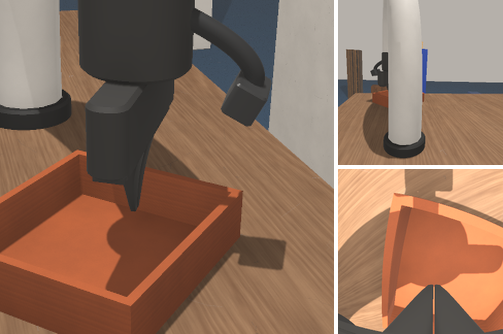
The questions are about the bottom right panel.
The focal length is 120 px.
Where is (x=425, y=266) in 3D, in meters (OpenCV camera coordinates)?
(0.005, 0.015, 0.123)

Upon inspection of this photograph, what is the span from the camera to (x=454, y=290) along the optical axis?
133 mm

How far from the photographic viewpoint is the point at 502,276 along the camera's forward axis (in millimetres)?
118

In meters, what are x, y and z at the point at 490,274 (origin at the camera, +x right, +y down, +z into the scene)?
(0.079, 0.026, 0.119)

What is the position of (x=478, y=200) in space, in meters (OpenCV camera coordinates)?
(0.051, -0.047, 0.093)

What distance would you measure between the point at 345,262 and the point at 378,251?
5.8 centimetres

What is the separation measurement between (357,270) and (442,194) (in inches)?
5.19

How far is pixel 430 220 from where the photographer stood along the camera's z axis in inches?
4.07

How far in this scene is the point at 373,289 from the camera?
152 millimetres

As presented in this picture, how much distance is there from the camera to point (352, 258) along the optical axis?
5.29 inches

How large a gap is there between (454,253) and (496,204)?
0.063 meters

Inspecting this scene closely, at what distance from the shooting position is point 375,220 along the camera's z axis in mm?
112

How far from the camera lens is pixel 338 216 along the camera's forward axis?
0.375ft

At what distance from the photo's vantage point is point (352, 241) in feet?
0.411

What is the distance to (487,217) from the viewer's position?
0.098 meters
